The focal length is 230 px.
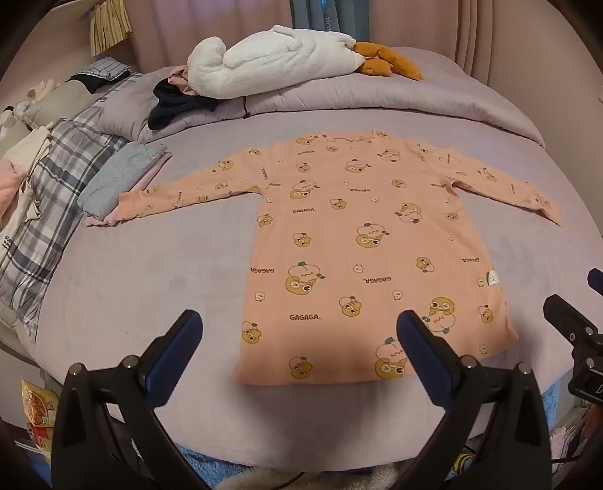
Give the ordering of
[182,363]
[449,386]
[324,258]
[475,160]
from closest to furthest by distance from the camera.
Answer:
1. [449,386]
2. [182,363]
3. [324,258]
4. [475,160]

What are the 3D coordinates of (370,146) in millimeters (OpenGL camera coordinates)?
(135, 201, -418)

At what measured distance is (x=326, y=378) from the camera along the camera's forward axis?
0.20 m

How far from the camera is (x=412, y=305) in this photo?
0.764 ft

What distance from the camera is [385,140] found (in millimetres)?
426

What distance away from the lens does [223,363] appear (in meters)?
0.22

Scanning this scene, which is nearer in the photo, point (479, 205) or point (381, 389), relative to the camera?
point (381, 389)

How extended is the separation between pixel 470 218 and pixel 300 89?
1.494 ft

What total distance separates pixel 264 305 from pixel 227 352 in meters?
0.07

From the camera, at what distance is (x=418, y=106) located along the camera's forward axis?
16.61 inches

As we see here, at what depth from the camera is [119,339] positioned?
0.792 feet

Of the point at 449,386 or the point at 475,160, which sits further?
the point at 475,160

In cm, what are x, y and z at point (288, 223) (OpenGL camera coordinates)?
(-1.9, 3.2, -30.4)

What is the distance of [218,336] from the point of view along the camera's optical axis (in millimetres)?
243

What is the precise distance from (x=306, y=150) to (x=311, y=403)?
0.42 m

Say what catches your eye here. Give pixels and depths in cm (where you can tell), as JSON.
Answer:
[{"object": "white plush goose", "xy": [271, 60], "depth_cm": 37.7}, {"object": "plaid pillow", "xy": [49, 211]}, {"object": "rolled duvet", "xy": [377, 98], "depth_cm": 43.9}]

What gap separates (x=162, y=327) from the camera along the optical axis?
25.2 centimetres

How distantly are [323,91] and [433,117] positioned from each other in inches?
11.34
